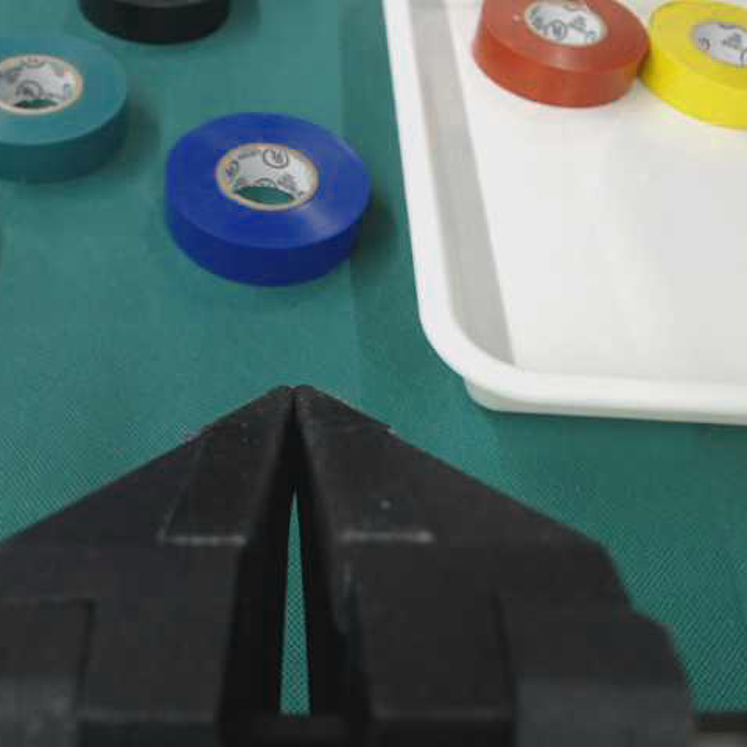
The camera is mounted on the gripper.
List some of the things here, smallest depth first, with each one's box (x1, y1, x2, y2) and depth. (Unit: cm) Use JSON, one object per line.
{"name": "blue tape roll", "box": [167, 114, 370, 285], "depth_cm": 35.9}
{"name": "red tape roll", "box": [473, 0, 649, 107], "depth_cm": 41.9}

